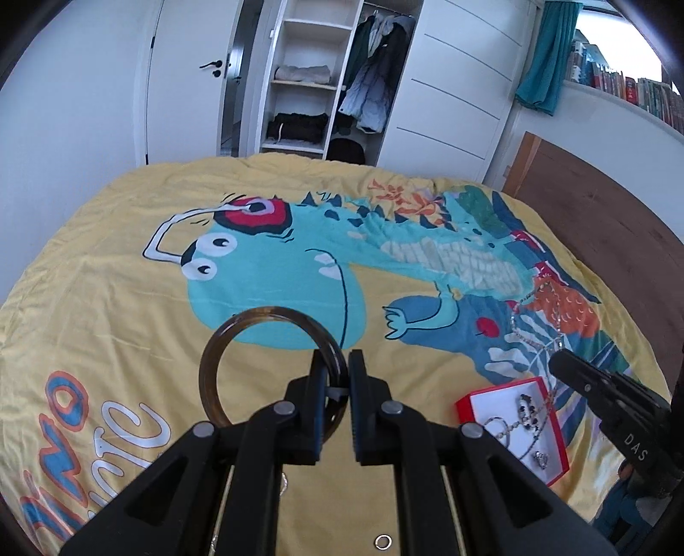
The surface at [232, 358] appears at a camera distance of 33.7cm.
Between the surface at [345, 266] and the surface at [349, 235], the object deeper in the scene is the surface at [349, 235].
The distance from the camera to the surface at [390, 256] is 58.8cm.
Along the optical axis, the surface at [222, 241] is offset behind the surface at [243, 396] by 20.8cm.
